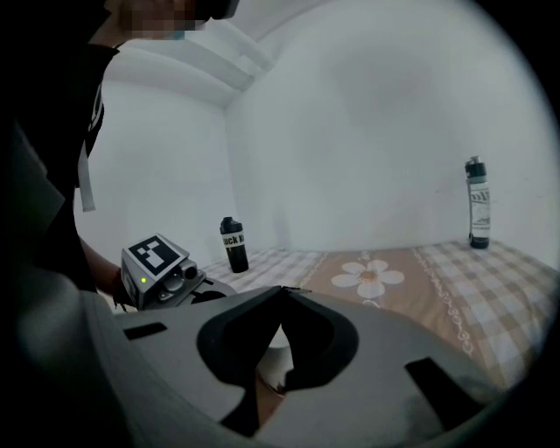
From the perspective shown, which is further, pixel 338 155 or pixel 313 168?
pixel 313 168

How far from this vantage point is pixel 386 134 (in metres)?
0.35

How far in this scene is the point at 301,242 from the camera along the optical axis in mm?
614

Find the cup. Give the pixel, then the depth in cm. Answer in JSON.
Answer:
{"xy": [276, 343], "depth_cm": 16.6}

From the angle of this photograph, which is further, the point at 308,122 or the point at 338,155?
the point at 308,122

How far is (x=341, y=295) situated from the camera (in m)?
0.25

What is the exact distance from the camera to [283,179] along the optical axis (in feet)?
2.04

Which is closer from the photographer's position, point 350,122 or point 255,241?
point 350,122

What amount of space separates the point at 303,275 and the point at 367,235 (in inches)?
11.35

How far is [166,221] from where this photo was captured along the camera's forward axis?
1.741ft

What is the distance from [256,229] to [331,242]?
1.426 feet

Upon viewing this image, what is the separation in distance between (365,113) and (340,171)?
10.30 inches

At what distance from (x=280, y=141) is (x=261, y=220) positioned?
433mm

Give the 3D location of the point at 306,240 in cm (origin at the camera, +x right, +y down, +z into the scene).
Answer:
(12.0, 8.7, 59.6)

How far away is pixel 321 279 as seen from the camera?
1.097 ft

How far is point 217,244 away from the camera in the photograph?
0.74m

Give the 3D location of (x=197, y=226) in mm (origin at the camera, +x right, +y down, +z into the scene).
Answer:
(-461, 27, 657)

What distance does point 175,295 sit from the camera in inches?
4.91
